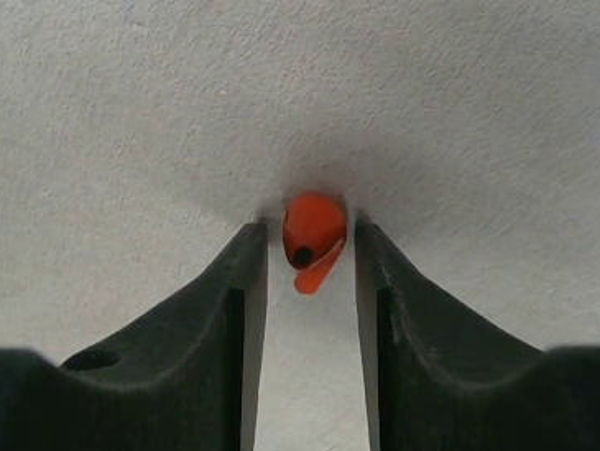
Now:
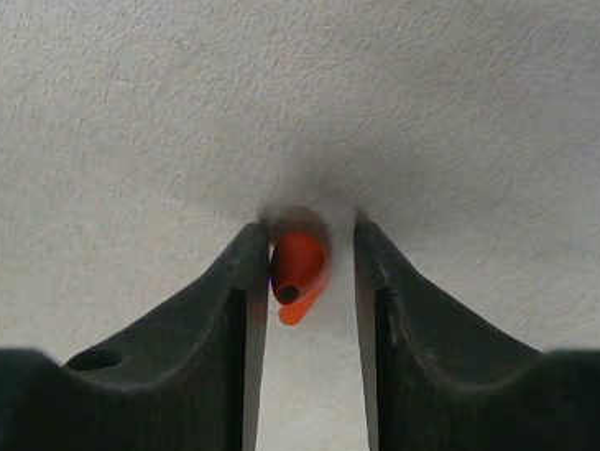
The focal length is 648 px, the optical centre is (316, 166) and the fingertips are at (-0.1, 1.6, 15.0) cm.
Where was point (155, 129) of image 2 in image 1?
[170, 79]
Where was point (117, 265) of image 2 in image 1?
[124, 229]
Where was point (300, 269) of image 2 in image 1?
[315, 229]
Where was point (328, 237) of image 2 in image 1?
[345, 204]
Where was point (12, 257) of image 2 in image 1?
[13, 219]
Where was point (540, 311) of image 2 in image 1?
[546, 300]
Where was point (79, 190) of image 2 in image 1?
[87, 146]
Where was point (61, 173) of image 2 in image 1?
[68, 127]
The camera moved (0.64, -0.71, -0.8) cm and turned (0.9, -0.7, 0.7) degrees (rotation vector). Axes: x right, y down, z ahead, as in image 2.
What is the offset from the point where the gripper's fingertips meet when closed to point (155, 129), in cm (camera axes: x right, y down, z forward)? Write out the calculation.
In image 1: (170, 79)
Lens distortion: small
Corrected for the turn = (170, 79) rotated by (-0.9, 0.7, -0.7) degrees = (178, 91)
Shift in y = 91 - 129 = -38 px
Pixels from centre = 91 - 166 = -75 px
Depth = (focal length * move down - pixels from centre * move ahead) / shift = (648 * (-0.71) - (-75) * (-0.8)) / (-38) = (-460.08 - 60) / (-38) = -520.08 / (-38) = 13.7 cm
Right of the camera = (x - centre x) * depth / focal length = (155 - 316) * 13.7 / 648 = -3.4 cm
Down from the camera = (y - centre y) * depth / focal length = (129 - 166) * 13.7 / 648 = -0.8 cm
Offset = (right, down, depth) - fingertips = (-3.4, -0.8, 13.7) - (-0.1, 1.6, 15.0) = (-3.3, -2.4, -1.3) cm
If I closed now, would that point be between the fingertips? no
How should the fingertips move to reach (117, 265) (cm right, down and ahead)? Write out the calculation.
In image 1: (124, 229)
Lens distortion: small
Corrected for the turn = (124, 229) rotated by (-0.9, 0.7, -0.7) degrees = (133, 241)
Shift in y = 241 - 265 = -24 px
Pixels from centre = 241 - 166 = 75 px
Depth = (focal length * move down - pixels from centre * move ahead) / shift = (648 * (-0.71) - 75 * (-0.8)) / (-24) = (-460.08 - (-60)) / (-24) = -400.08 / (-24) = 16.7 cm
Right of the camera = (x - centre x) * depth / focal length = (117 - 316) * 16.7 / 648 = -5.1 cm
Down from the camera = (y - centre y) * depth / focal length = (265 - 166) * 16.7 / 648 = 2.6 cm
Offset = (right, down, depth) - fingertips = (-5.1, 2.6, 16.7) - (-0.1, 1.6, 15.0) = (-5.0, 1.0, 1.7) cm
If I closed now, would that point be between the fingertips? no
